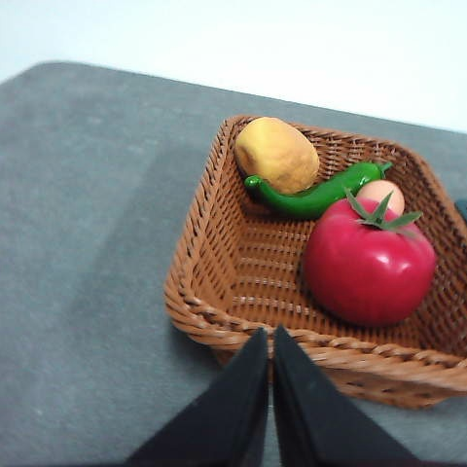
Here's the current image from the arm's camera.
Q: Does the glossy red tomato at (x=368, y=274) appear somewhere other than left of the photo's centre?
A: yes
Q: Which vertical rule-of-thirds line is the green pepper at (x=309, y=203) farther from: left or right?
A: left
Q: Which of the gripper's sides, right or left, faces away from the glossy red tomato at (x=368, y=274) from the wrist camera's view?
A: left
